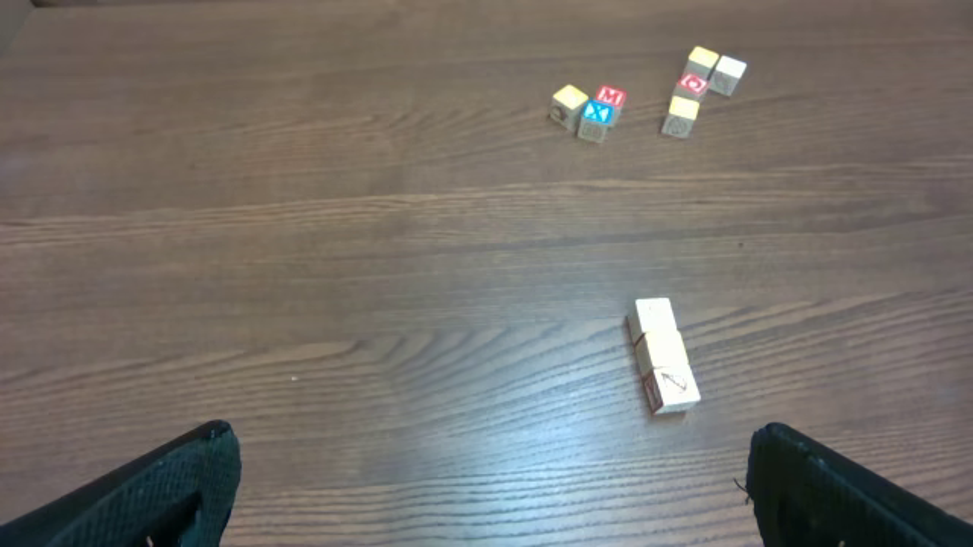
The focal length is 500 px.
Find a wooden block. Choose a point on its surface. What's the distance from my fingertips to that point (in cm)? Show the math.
Where the fingertips would meet: at (483, 449), depth ~ 9.5 cm
Wooden block: at (569, 99), depth ~ 54.5 cm
Ahead = object depth - fingertip depth = 54.5 - 9.5 = 45.0 cm
Right of the fingertips ~ 9.0 cm
Down from the fingertips ~ -22.7 cm
Straight-line distance = sqrt(ahead**2 + right**2 + down**2) = sqrt(45.0**2 + 9.0**2 + (-22.7)**2) = 51.2 cm
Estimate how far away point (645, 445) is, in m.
0.39
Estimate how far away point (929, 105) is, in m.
0.60
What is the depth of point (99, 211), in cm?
49.1
